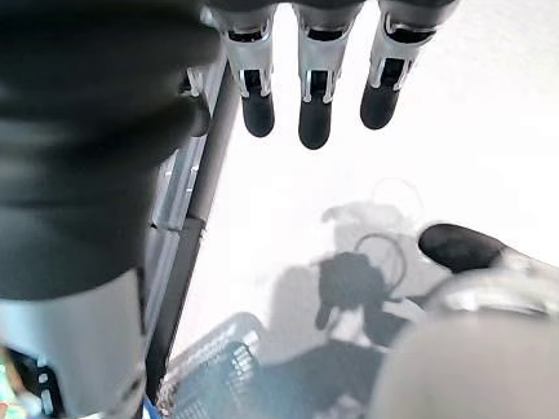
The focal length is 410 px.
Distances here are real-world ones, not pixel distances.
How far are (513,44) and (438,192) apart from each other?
8.27 inches

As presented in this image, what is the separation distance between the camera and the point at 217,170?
706 mm

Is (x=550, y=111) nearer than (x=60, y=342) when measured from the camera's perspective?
No

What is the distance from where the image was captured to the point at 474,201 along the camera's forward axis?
58.5 cm

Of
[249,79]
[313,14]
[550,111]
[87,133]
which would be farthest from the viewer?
[550,111]

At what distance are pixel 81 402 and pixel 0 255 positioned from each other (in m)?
0.032

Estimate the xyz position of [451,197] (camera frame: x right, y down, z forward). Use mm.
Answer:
(240, -16, 595)

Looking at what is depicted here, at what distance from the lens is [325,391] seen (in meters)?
0.634

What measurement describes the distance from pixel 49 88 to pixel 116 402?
0.192 ft

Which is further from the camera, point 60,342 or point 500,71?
point 500,71

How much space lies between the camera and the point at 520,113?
0.565 m

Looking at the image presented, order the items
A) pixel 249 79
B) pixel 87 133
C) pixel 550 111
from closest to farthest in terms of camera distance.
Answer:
1. pixel 87 133
2. pixel 249 79
3. pixel 550 111

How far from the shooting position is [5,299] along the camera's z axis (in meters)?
0.059

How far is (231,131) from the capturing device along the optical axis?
2.359 feet

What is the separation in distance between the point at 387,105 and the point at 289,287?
518mm

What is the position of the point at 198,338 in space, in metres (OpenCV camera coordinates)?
(-0.146, 0.231, 0.715)

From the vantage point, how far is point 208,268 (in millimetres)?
720

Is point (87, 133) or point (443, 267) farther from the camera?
point (443, 267)

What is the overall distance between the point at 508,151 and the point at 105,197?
610 mm

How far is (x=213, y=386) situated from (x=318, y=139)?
2.034ft

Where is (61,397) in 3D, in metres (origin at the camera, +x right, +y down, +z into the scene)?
(-0.039, 0.033, 0.069)

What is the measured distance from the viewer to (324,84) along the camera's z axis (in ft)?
0.558

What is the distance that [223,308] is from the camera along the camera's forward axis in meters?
0.704
